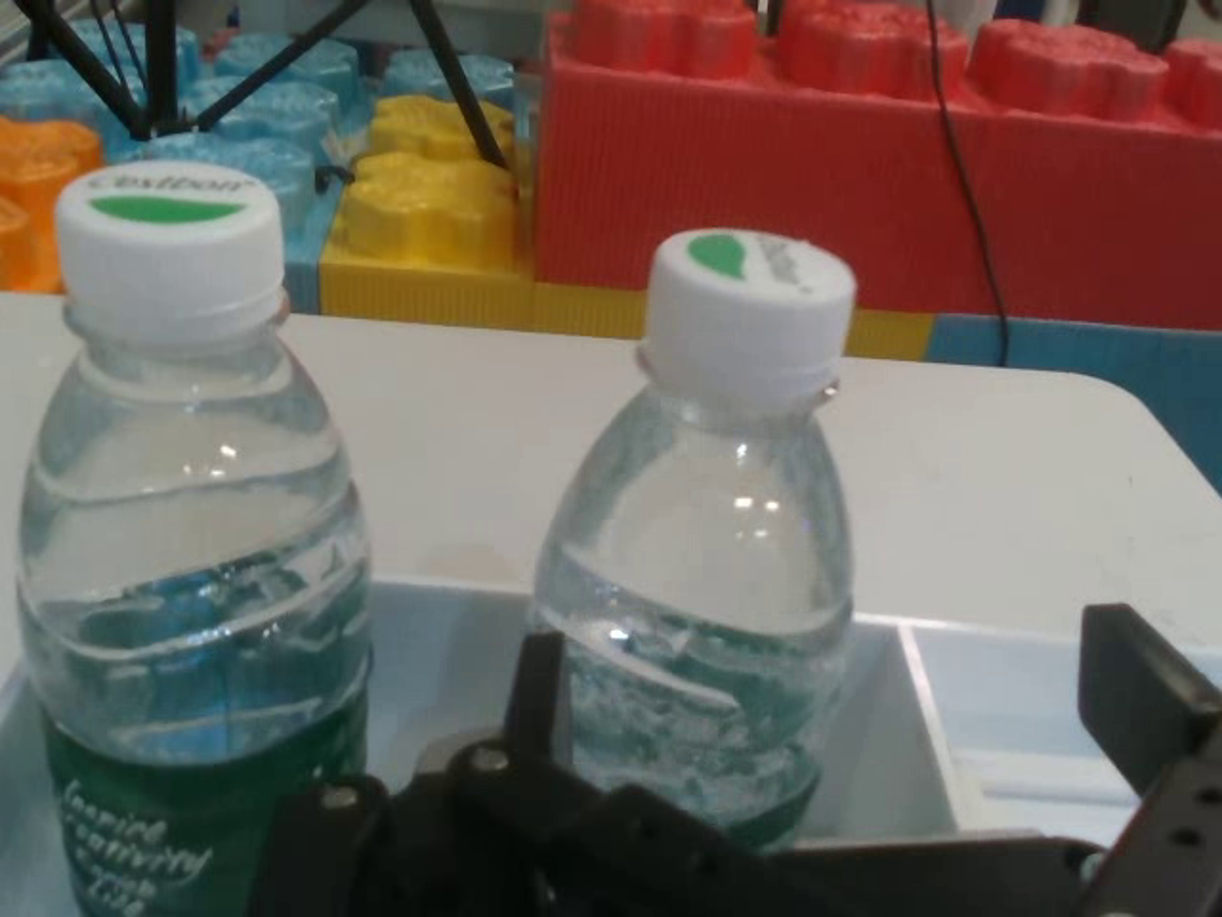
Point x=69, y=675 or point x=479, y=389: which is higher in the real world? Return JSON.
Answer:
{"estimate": "point x=69, y=675"}
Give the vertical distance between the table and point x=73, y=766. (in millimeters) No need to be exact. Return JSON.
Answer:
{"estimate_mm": 93}
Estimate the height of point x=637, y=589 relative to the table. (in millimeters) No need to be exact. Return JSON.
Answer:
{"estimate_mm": 143}
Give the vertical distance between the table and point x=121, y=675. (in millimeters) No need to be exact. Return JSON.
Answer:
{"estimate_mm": 120}
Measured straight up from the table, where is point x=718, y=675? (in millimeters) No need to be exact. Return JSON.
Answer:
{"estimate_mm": 131}
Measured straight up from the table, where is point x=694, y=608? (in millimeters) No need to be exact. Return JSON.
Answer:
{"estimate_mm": 142}
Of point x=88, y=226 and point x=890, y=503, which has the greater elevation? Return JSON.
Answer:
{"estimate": "point x=88, y=226"}
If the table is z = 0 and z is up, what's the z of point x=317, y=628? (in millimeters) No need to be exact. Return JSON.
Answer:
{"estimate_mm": 122}
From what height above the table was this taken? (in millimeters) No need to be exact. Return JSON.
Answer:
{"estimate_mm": 264}
